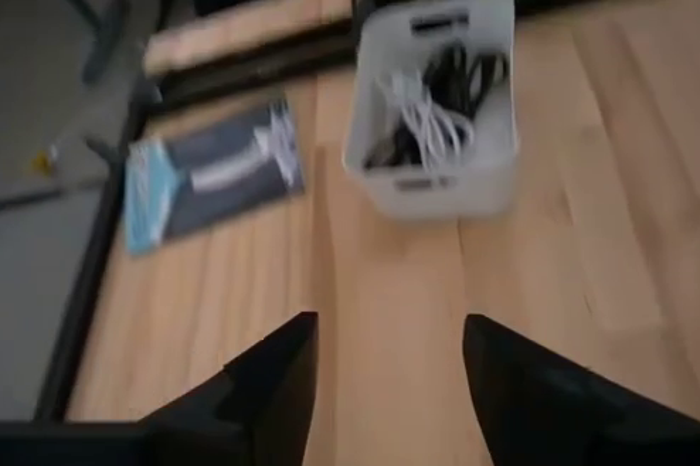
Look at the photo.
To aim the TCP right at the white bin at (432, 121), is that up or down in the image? Up.
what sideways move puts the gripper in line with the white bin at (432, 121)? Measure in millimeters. Right: 55 mm.
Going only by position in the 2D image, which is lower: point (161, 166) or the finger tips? The finger tips.
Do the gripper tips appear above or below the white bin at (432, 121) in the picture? Below.
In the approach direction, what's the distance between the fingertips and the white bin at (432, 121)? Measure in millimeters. 324 mm.
